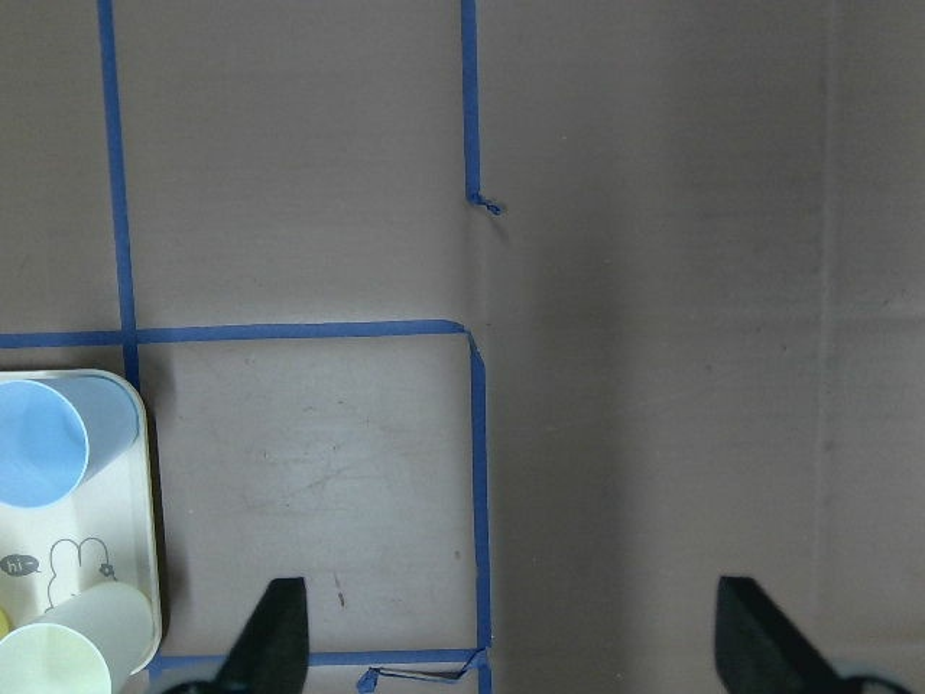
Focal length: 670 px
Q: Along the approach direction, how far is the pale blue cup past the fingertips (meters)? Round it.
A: 0.30 metres.
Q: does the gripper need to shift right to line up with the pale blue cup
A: Nope.
